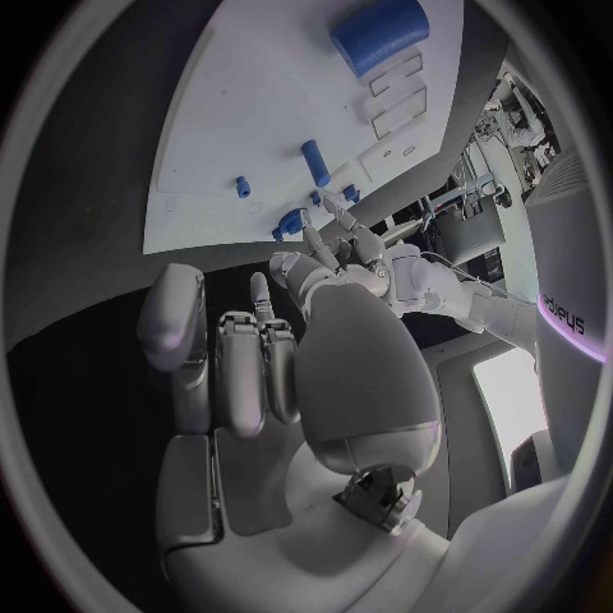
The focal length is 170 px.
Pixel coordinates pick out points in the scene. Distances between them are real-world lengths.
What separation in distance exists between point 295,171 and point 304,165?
12mm

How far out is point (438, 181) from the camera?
1.377 ft

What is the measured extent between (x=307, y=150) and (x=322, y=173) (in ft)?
0.087

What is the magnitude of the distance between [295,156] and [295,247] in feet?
1.104

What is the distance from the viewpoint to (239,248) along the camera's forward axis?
1.091ft

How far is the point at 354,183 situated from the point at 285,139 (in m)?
0.188

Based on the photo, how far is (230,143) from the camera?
0.105m

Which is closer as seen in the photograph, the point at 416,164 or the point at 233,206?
the point at 233,206

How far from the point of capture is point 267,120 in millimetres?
102

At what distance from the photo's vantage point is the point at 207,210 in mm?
176

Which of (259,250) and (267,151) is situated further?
(259,250)

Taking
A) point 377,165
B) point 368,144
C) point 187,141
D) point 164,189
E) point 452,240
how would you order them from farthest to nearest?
point 452,240, point 377,165, point 368,144, point 164,189, point 187,141

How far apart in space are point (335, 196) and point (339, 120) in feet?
0.506

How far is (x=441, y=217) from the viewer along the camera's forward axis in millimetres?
1085

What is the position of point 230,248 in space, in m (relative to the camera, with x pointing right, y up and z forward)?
(-0.140, 0.090, 0.310)

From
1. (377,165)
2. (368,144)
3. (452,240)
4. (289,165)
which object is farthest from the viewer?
(452,240)

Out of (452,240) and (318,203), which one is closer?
(318,203)

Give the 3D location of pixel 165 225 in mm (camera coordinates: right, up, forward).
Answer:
(-159, 75, 153)

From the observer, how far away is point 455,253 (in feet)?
3.462

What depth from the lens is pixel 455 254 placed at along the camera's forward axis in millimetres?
1054

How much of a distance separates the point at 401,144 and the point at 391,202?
319 mm

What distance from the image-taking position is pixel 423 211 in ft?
3.851

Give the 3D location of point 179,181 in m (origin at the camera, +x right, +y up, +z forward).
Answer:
(-0.103, 0.083, 0.107)
